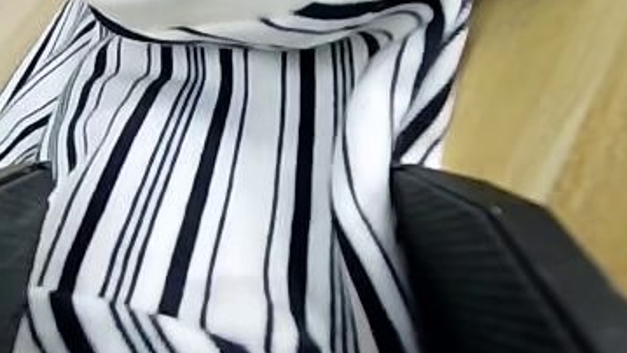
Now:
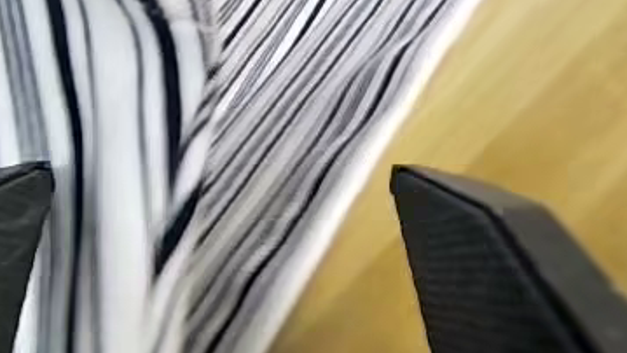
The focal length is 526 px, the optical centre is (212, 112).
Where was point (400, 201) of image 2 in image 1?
on the gripper
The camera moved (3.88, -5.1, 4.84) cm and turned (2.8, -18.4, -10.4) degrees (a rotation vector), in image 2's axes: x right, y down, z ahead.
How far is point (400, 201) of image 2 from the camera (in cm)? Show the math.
Same point in image 1: it moves with the camera, so can't triangulate
Depth by eye: about 9.4 cm
